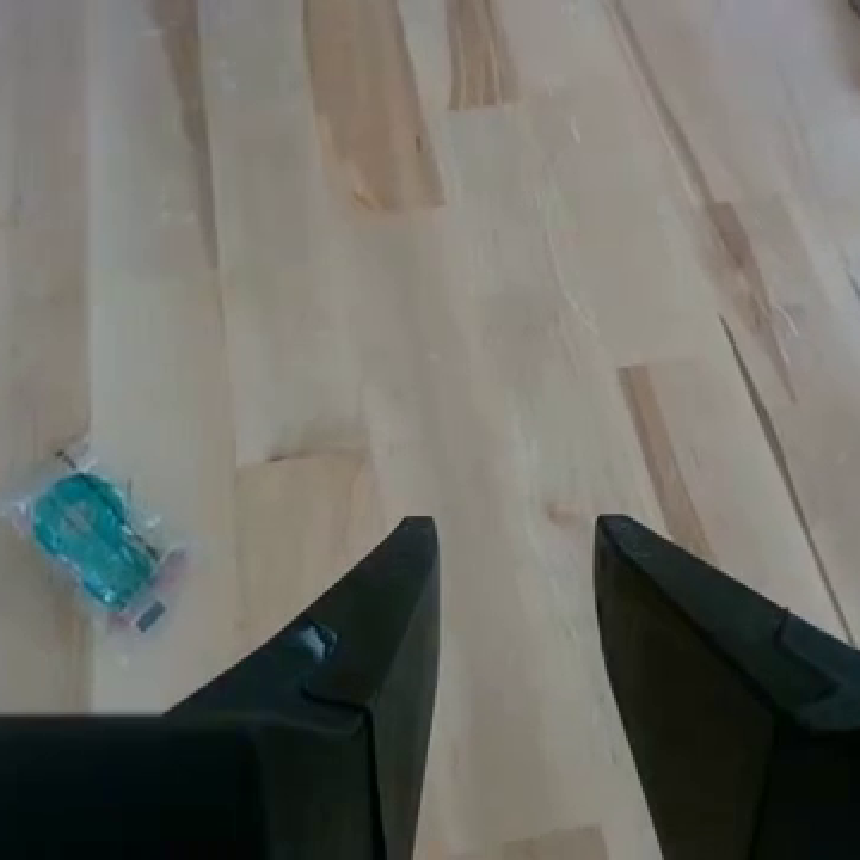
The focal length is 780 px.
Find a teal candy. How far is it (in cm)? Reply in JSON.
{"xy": [80, 517], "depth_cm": 22.9}
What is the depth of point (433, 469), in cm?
25.3
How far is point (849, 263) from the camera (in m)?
0.294
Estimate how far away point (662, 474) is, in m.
0.255
